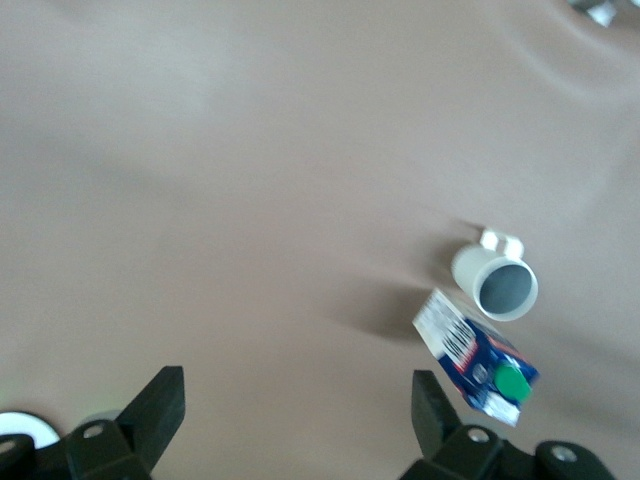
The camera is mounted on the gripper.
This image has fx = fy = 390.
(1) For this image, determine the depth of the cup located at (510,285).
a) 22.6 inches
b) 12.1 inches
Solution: a
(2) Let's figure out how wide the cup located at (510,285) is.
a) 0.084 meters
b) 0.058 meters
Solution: a
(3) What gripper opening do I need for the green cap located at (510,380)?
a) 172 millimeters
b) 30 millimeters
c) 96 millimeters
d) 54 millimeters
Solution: b
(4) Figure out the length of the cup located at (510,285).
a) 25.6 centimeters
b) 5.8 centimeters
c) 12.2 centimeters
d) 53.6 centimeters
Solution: c
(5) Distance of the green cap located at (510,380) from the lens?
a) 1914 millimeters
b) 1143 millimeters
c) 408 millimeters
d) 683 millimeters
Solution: c
